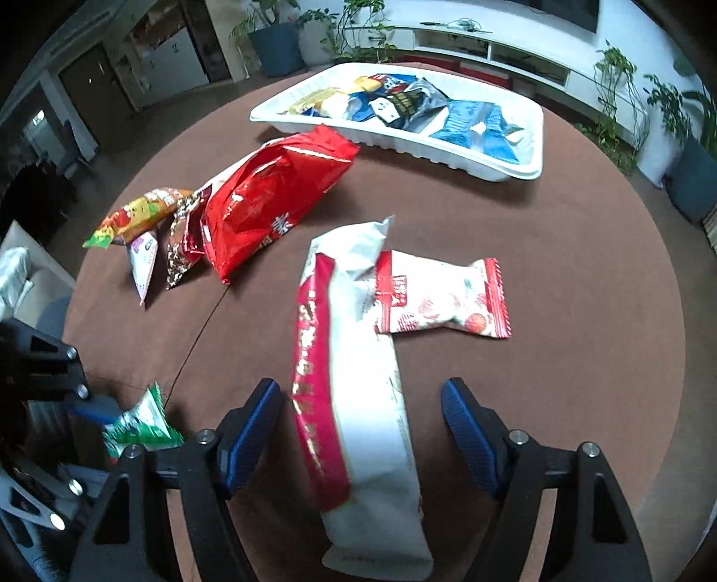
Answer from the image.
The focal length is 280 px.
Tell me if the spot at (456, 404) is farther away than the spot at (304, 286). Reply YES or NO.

NO

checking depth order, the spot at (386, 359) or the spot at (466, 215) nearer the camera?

spot at (386, 359)

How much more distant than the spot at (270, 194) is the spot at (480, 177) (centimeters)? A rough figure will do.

3

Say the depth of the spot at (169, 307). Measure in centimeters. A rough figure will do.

16

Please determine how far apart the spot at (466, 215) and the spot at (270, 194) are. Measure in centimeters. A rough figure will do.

12

